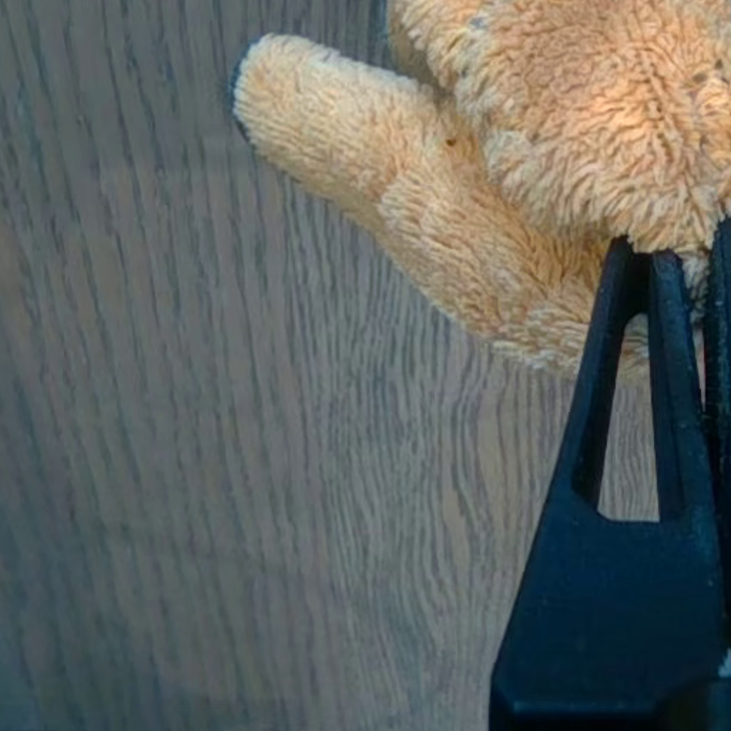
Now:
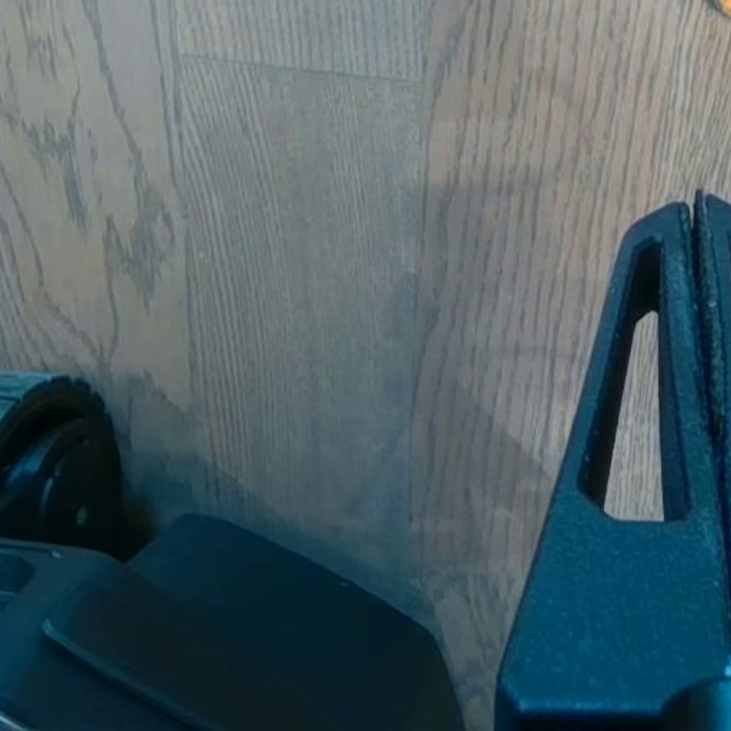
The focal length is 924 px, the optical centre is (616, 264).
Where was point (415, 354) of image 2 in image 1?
[10, 640]
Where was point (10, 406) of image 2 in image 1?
out of view
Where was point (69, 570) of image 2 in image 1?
out of view
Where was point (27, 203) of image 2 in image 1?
out of view
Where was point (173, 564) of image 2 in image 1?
out of view
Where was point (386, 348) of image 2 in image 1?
out of view
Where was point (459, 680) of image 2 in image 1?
out of view
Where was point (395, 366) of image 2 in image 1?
out of view
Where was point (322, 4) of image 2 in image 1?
out of view
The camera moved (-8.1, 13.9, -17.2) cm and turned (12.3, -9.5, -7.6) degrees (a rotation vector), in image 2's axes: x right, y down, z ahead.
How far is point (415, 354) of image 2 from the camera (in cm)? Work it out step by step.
Match in image 1: (10, 640)
Lens distortion: small
Without the rotation = (10, 640) rotated by (-12.3, 9.5, 7.6) degrees = (105, 766)
Disparity in y = 766 - 354 = 412 px
Pixels from centre = 766 - 264 = 502 px
Depth = (focal length * move down - pixels from centre * move ahead) / disparity = (924 * 13.9 - 502 * (-17.2)) / 412 = (12843.6 - (-8634.4)) / 412 = 21478 / 412 = 52.1 cm
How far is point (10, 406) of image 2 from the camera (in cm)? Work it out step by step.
Match in image 1: out of view, so can't triangulate
Depth ≈ 45.2 cm
